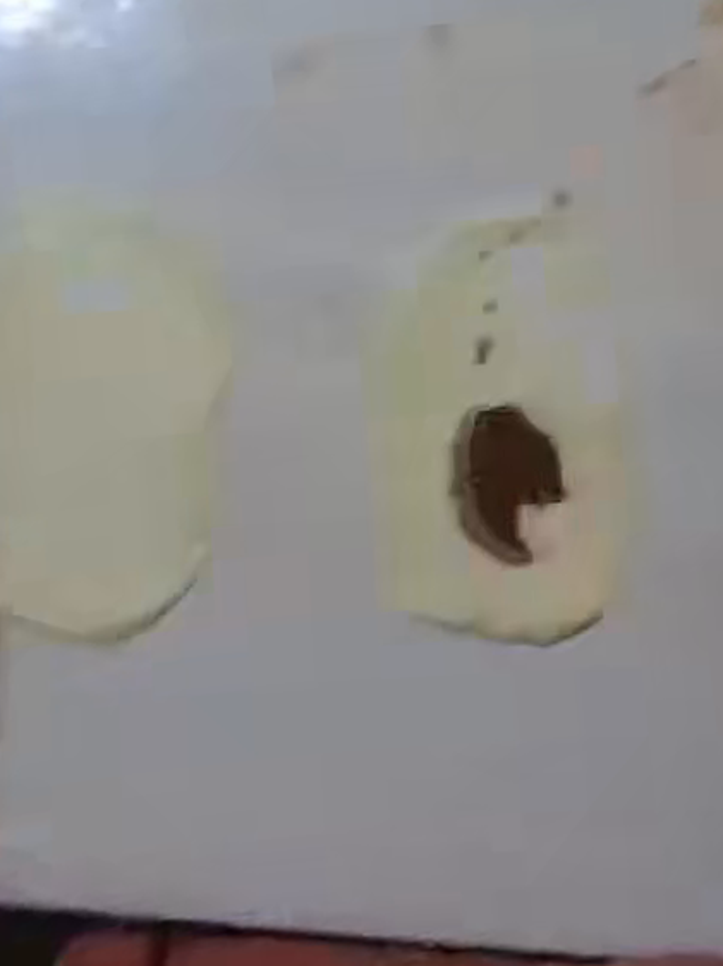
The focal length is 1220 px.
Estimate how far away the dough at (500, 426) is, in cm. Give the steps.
Edge pixels: (489, 218), (521, 643)
Physical span ≈ 14.9 cm
Apparent span = sqrt((521 - 489)^2 + (643 - 218)^2) = 426 px
Depth = focal length * physical span / apparent span = 1220 * 14.9 / 426 = 42.7 cm
